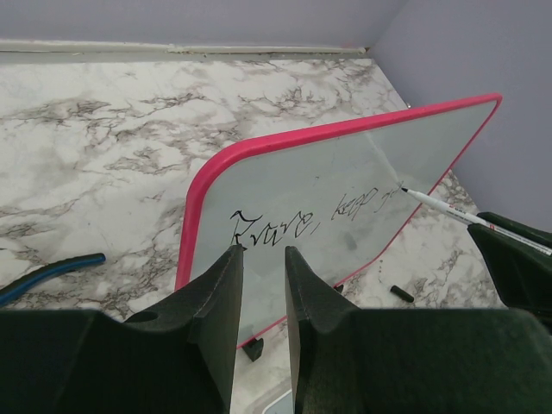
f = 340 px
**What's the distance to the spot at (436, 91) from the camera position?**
798 millimeters

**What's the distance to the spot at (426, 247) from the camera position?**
617 millimeters

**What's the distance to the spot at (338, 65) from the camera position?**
762 millimeters

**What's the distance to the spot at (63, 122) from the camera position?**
405 millimeters

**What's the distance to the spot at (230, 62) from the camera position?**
597 millimeters

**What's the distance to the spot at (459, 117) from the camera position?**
289 millimeters

